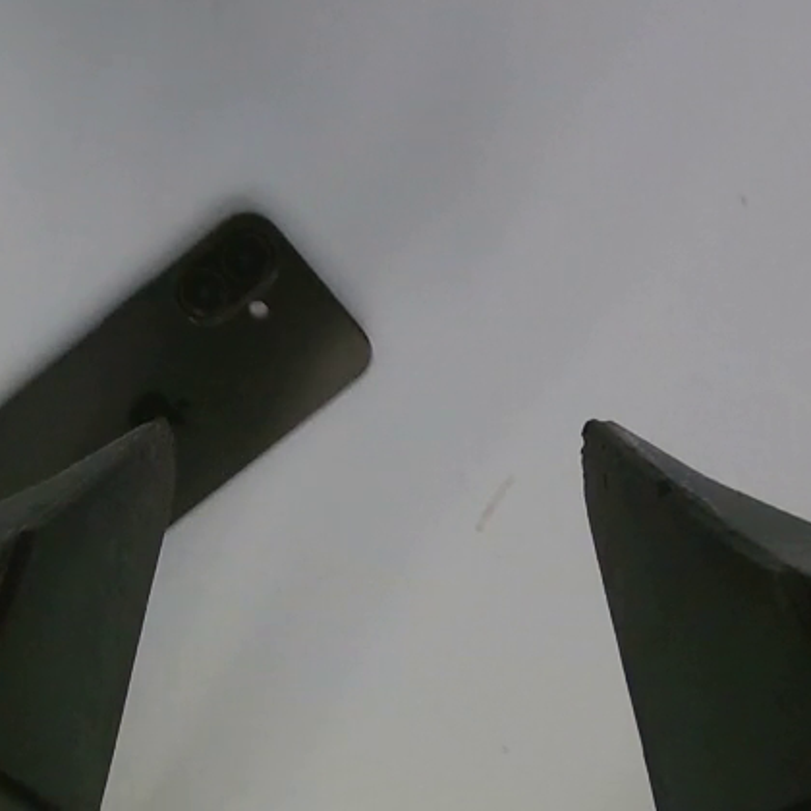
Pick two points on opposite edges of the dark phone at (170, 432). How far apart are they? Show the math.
True span ≈ 6.9 cm
Endpoints: (90, 333), (215, 488)
Apparent span = √((215 − 90)² + (488 − 333)²) = 199 px
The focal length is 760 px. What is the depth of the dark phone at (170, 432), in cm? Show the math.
Distance from the camera = focal length × true span ÷ apparent span = 760 × 6.9 ÷ 199 = 26.4 cm
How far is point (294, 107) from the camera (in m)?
0.238
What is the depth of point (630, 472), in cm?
12.1
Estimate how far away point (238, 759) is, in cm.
31.3
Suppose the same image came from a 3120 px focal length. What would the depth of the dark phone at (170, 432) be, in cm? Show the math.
Distance from the camera = focal length × true span ÷ apparent span = 3120 × 6.9 ÷ 199 = 108.2 cm
